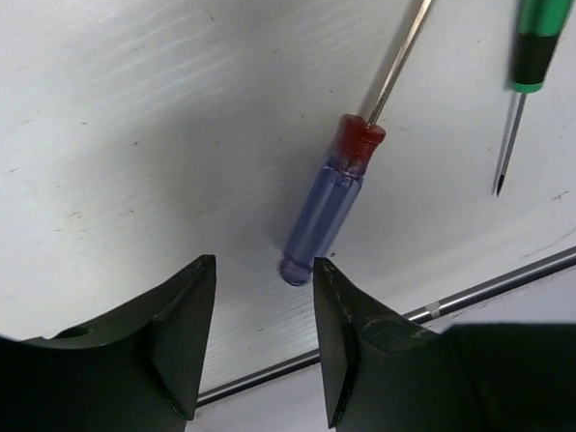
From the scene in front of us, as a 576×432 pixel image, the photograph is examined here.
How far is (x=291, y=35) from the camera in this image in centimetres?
11.6

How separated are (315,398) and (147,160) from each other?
197mm

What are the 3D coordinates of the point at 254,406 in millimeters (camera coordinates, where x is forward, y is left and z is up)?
(244, 22, -124)

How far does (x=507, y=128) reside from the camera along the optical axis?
0.152 metres

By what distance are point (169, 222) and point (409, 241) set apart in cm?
10.9

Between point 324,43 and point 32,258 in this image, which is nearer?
point 324,43

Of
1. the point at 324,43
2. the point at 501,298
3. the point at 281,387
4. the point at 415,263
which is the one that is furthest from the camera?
the point at 281,387

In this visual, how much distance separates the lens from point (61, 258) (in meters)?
0.150

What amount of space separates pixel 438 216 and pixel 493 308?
3.39 inches

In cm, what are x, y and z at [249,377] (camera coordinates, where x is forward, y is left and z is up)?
(22.7, 2.3, -9.8)

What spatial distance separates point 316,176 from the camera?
0.149 metres

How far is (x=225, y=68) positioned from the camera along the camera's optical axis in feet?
0.388

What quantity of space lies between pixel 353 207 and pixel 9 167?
128 mm

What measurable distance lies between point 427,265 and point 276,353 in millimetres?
97

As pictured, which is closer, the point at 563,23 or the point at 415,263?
the point at 563,23

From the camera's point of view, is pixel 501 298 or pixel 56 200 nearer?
pixel 56 200

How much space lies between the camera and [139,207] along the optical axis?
142 mm

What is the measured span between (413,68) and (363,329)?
0.308 ft

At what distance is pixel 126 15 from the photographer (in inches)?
4.13

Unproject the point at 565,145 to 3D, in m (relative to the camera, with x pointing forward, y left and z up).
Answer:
(0.163, -0.117, 0.030)

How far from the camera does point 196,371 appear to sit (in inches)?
4.66

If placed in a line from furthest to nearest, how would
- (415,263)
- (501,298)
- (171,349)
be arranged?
1. (501,298)
2. (415,263)
3. (171,349)

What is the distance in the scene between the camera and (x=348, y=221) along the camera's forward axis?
0.166 metres
